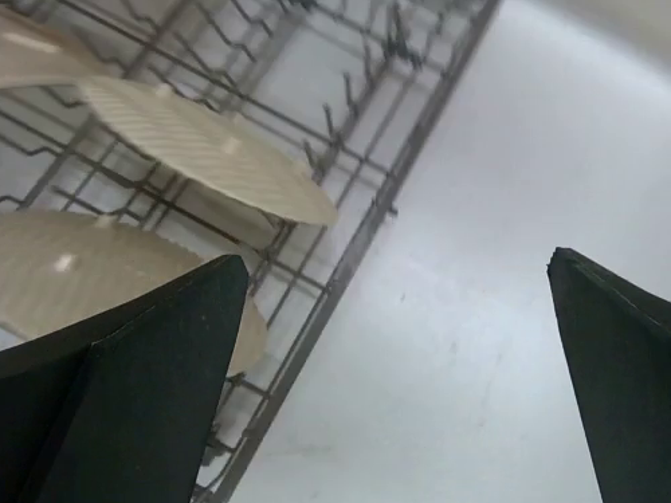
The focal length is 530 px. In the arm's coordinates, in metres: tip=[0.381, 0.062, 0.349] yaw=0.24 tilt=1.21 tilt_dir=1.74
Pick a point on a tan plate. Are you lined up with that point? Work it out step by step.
Tan plate: pixel (57, 267)
Going straight down, the gripper lands at: (345, 338)
Offset right in the picture ≈ -0.159 m
Offset up in the picture ≈ 0.024 m
Picture right, in the arm's axes = (cos(yaw), sin(yaw)) = (cos(0.24), sin(0.24)) = (0.971, 0.238)
Picture up, in the arm's axes = (-sin(yaw), cos(yaw)) = (-0.238, 0.971)
Move = offset right × picture right + offset up × picture up = -0.159 × (0.971, 0.238) + 0.024 × (-0.238, 0.971) = (-0.160, -0.015) m
Goal = tip + move = (0.381, 0.062) + (-0.160, -0.015) = (0.221, 0.047) m
Length of the move = √((-0.160)² + (-0.015)²) = 0.161 m
Lined up (within 0.02 m)? 0.161 ≥ 0.02, so no
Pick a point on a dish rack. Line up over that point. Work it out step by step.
Dish rack: pixel (342, 35)
Going straight down, the gripper lands at: (345, 338)
Offset right in the picture ≈ -0.013 m
Offset up in the picture ≈ 0.281 m
Picture right, in the arm's axes = (cos(yaw), sin(yaw)) = (cos(0.24), sin(0.24)) = (0.971, 0.238)
Picture up, in the arm's axes = (-sin(yaw), cos(yaw)) = (-0.238, 0.971)
Move = offset right × picture right + offset up × picture up = -0.013 × (0.971, 0.238) + 0.281 × (-0.238, 0.971) = (-0.080, 0.270) m
Goal = tip + move = (0.381, 0.062) + (-0.080, 0.270) = (0.301, 0.332) m
Length of the move = √((-0.080)² + 0.270²) = 0.282 m
Lined up to begin with (within 0.02 m)? 0.282 ≥ 0.02, so no
